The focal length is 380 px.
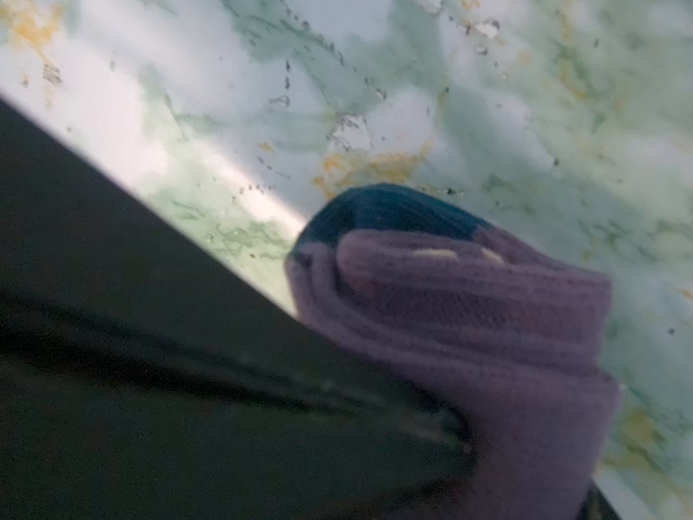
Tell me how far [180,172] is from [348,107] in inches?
2.54

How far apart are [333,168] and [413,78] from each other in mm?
32

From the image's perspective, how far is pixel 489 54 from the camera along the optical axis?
8.0cm

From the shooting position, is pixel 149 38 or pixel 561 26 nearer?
pixel 561 26

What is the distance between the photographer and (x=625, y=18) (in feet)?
0.210

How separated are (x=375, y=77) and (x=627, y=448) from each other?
107 mm

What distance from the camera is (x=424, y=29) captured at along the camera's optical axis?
0.284ft

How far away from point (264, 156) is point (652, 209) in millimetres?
103

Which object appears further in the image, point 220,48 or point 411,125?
point 220,48

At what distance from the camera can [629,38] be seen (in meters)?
0.064

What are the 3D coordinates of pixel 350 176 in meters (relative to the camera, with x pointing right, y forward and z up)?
(0.002, 0.105, 0.022)

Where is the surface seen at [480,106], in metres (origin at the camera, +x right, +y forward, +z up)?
(0.032, 0.083, 0.034)

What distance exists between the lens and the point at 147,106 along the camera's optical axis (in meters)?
0.140

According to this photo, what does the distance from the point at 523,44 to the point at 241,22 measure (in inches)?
3.12

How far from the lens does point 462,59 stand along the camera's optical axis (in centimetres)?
8.3

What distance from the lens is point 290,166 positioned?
115 mm

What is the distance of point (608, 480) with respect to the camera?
0.084 m

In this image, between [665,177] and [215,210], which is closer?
[665,177]

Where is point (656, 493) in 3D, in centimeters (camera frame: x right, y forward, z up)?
(7.4, 7.8, -5.3)

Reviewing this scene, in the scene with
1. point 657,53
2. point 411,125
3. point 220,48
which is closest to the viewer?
point 657,53

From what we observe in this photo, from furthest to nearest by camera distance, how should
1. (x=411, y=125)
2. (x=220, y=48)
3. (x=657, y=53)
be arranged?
(x=220, y=48)
(x=411, y=125)
(x=657, y=53)

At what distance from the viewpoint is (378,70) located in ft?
0.311

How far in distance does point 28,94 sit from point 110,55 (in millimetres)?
46
